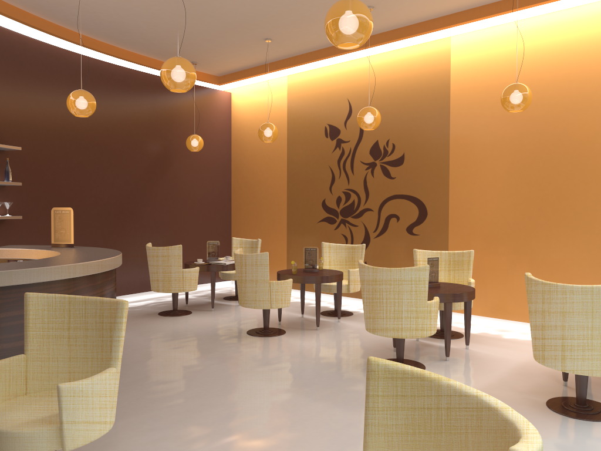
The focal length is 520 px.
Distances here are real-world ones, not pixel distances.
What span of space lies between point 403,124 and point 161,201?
431cm

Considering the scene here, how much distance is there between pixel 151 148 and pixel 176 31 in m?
2.25

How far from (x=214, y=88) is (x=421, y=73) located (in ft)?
14.5

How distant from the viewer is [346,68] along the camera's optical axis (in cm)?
832

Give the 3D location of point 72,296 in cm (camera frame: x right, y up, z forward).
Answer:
(-133, -42, 304)

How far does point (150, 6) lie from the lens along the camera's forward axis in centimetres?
643

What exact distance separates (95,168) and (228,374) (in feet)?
15.3

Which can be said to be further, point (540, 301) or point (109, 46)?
point (109, 46)

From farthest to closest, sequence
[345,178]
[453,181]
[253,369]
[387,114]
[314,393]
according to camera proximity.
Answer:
[345,178] > [387,114] > [453,181] > [253,369] > [314,393]

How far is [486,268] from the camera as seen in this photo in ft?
22.4

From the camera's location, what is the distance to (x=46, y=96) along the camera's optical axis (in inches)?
284

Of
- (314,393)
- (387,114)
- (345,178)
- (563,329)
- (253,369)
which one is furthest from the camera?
(345,178)

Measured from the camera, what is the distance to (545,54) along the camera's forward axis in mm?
6293

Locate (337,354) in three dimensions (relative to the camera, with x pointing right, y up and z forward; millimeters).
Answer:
(381, -1338, 5406)

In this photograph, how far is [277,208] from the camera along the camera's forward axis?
942cm

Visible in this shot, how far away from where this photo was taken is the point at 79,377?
2997 mm

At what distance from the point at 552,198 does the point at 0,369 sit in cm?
591

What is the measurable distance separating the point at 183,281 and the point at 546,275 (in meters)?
4.70

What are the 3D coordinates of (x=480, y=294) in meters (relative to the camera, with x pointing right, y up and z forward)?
(2.39, -0.91, 6.89)

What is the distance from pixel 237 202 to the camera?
1016cm

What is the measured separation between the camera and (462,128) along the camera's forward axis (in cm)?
703

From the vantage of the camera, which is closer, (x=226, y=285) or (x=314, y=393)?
(x=314, y=393)

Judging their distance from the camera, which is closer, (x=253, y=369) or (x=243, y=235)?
(x=253, y=369)
